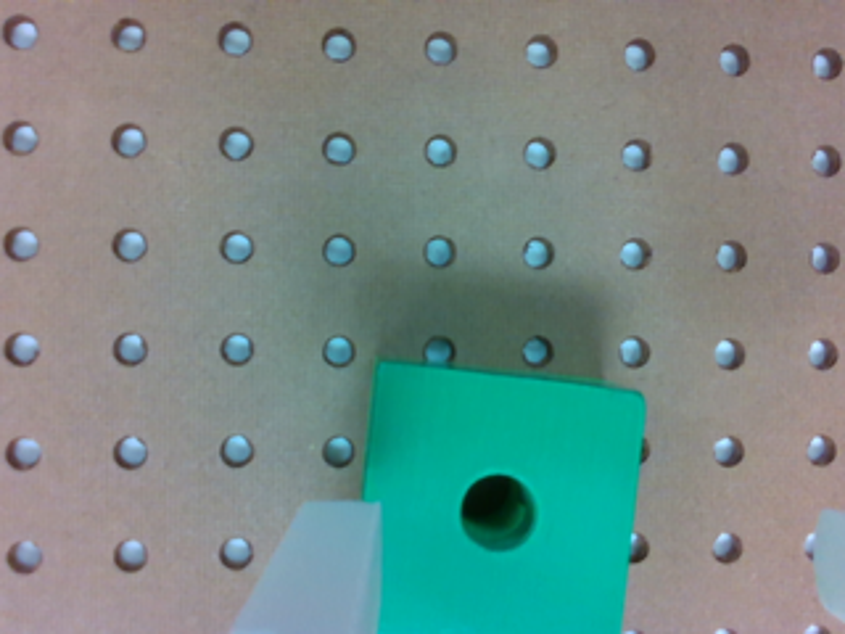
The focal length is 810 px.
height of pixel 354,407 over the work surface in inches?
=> 0.0
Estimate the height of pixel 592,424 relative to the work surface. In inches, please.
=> 1.2
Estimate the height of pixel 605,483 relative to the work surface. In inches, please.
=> 1.2
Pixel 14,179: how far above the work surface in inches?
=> 0.0
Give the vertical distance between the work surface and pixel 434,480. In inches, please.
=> 1.2
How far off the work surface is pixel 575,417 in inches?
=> 1.2
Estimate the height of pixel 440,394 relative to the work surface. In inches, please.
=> 1.2
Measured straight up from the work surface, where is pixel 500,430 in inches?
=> 1.2
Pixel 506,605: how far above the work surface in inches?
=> 1.2
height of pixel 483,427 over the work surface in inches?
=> 1.2
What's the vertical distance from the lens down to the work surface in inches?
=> 8.0
